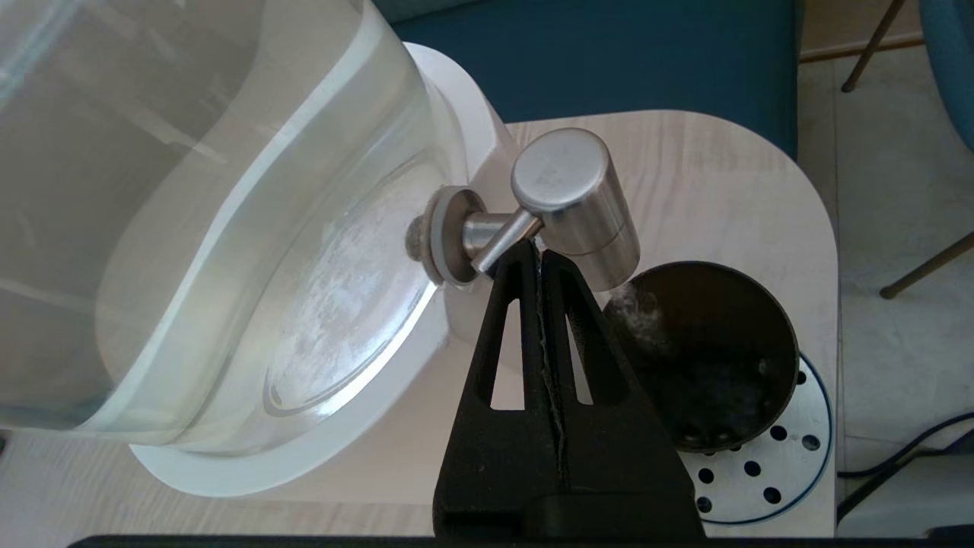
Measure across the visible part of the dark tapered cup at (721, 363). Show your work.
Real size ~ 7.3 cm
Endpoints: (665, 264), (761, 433)
Apparent size = sqrt((761 - 665)**2 + (433 - 264)**2) = 194 px
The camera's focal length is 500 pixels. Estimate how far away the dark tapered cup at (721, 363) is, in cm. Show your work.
Distance from the camera = focal length * real size / apparent size = 500 * 7.3 / 194 = 18.8 cm
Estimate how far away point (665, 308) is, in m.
0.21
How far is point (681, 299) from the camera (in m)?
0.20
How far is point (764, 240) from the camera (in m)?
0.36
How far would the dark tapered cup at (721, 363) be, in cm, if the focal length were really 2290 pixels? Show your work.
Distance from the camera = focal length * real size / apparent size = 2290 * 7.3 / 194 = 86.2 cm
